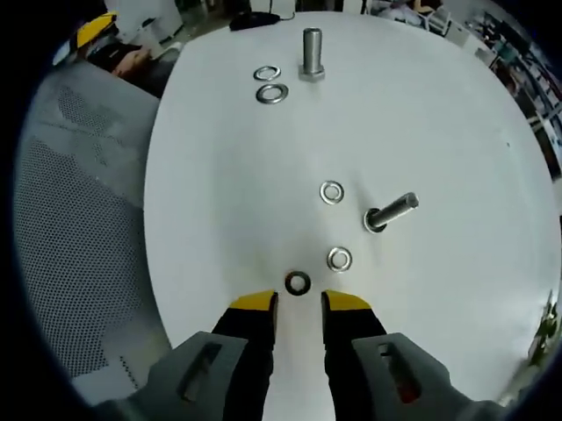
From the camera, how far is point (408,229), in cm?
13.5 cm
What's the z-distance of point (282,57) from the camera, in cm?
19.9 cm
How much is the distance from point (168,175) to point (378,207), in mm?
204 mm
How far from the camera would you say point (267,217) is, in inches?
5.7 in
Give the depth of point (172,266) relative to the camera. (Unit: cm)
13.9 cm
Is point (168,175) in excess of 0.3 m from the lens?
nope
